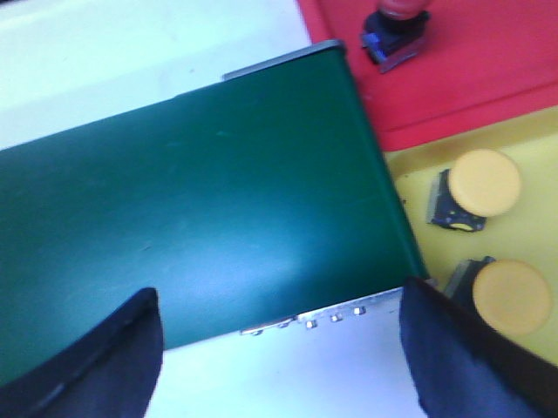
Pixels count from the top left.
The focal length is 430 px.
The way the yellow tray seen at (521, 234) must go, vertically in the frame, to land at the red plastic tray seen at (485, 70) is up.
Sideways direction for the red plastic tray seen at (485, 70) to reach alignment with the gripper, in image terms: left.
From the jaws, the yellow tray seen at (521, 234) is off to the right as seen in the photo.
